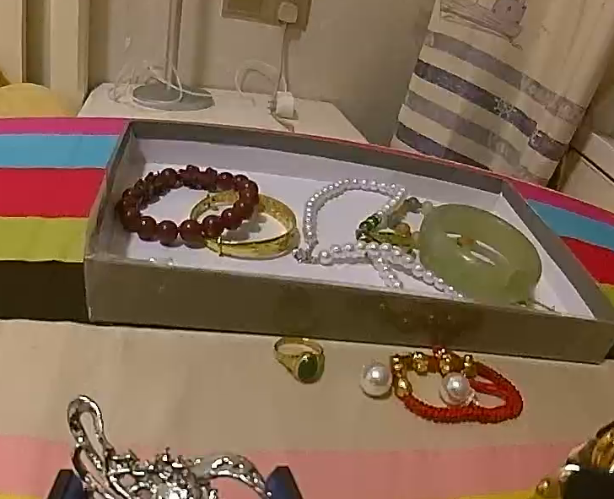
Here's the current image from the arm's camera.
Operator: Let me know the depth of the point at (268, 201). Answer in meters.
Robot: Approximately 0.306 m
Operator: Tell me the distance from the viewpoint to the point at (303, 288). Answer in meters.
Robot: Approximately 0.211 m
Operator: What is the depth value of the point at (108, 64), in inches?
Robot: Approximately 38.7 in
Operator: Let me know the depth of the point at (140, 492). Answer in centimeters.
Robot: Approximately 10.6 cm
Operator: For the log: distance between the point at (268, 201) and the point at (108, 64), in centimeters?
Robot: Approximately 85.3 cm
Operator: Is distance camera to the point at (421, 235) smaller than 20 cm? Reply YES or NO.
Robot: NO
